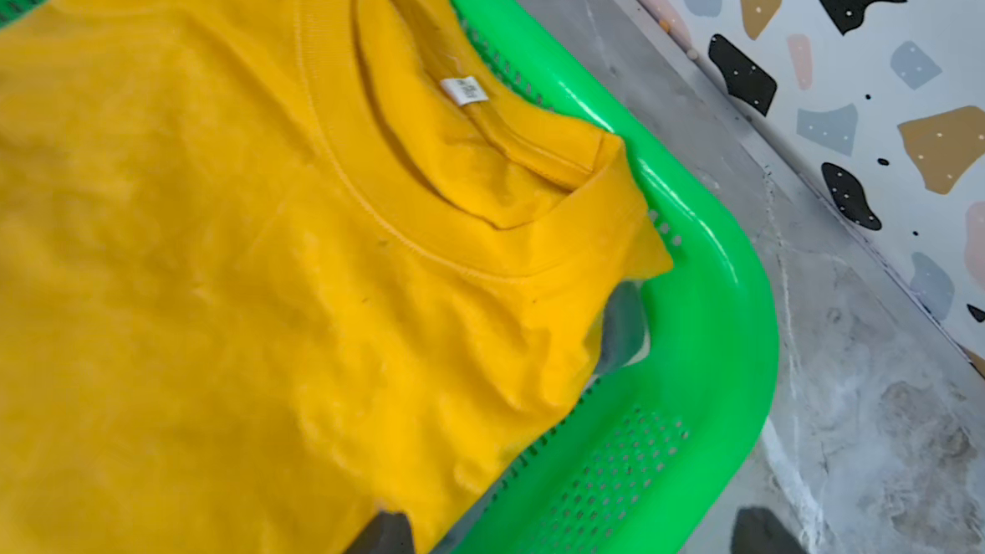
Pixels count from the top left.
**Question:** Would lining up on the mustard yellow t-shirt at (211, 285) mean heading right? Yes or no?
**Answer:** no

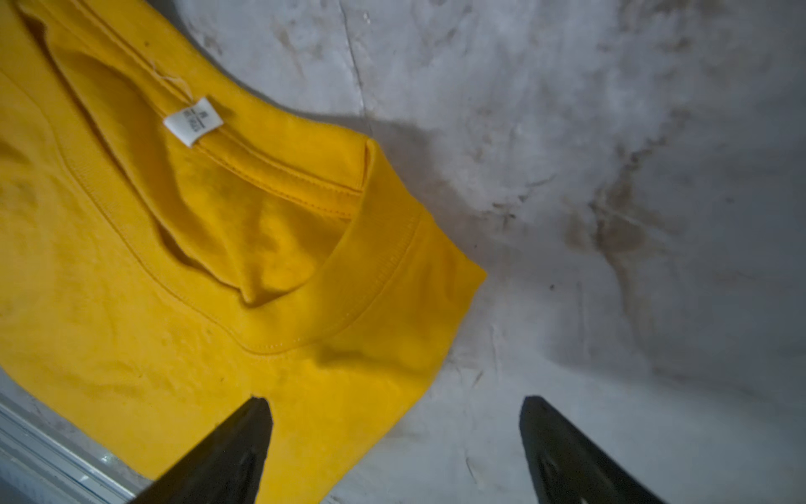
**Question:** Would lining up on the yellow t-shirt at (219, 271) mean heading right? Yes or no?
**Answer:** no

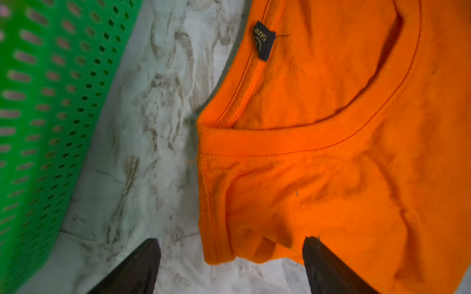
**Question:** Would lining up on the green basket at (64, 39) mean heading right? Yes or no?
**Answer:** no

